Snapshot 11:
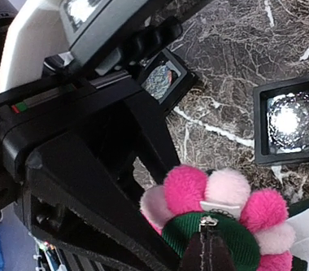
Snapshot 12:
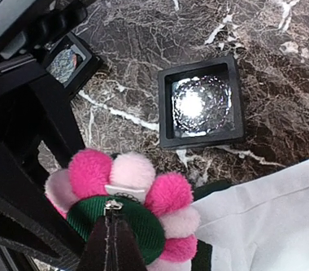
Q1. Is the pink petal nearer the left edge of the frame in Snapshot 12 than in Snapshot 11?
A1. yes

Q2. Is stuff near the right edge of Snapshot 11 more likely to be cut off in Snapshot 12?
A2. no

